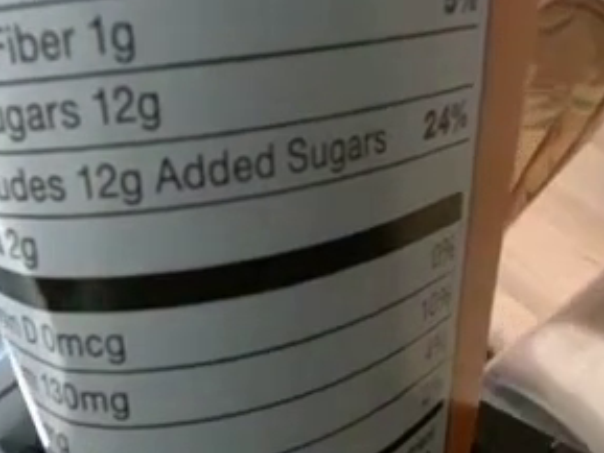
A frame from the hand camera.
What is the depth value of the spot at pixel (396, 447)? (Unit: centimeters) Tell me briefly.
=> In this image, the depth of the spot at pixel (396, 447) is roughly 6.2 centimeters.
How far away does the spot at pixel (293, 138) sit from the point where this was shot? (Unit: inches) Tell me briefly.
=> The spot at pixel (293, 138) sits 1.8 inches from the camera.
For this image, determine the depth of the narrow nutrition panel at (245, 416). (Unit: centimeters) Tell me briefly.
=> From the lens, the narrow nutrition panel at (245, 416) is about 5.2 centimeters away.
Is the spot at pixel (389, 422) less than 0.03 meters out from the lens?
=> No.
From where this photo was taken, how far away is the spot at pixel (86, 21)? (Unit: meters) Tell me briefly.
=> In this image, the depth of the spot at pixel (86, 21) is roughly 0.041 meters.
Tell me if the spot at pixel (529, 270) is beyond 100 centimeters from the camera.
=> No.
